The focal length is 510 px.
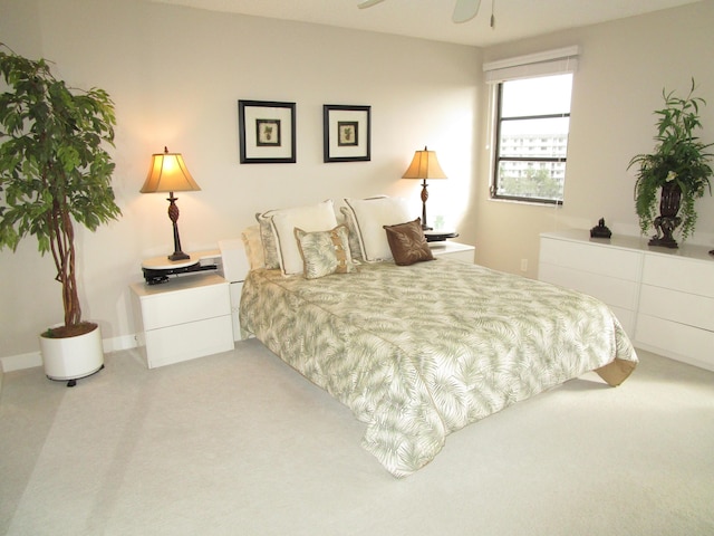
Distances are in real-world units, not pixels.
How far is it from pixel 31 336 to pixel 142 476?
1819mm

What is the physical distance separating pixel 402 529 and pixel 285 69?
3551mm

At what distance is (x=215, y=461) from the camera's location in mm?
2461

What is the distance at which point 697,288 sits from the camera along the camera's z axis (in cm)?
337

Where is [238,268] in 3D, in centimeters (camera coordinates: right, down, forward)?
(-92, 0, 392)

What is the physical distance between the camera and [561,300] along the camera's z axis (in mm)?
2932

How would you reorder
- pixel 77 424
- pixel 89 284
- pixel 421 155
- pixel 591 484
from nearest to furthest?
pixel 591 484 < pixel 77 424 < pixel 89 284 < pixel 421 155

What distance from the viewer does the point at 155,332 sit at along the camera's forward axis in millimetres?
3484

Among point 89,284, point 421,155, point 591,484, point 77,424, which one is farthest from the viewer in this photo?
point 421,155

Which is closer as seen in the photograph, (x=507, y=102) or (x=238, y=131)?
(x=238, y=131)

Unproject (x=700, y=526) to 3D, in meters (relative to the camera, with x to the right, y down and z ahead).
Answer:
(1.36, 1.02, 2.00)

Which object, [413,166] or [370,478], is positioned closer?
[370,478]

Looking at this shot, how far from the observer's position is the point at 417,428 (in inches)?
87.0

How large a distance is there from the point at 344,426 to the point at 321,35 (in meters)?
3.26

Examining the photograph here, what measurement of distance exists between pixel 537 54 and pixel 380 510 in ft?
14.1

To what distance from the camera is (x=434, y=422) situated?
223 cm

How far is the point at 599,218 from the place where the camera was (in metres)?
4.52

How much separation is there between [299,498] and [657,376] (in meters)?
2.50

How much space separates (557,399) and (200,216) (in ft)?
9.59

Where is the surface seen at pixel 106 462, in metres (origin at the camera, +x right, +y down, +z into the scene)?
(-1.22, 0.95, 2.46)

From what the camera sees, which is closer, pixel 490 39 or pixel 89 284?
pixel 89 284

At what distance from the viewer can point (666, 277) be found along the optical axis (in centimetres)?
353

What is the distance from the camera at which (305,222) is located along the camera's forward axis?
376 centimetres
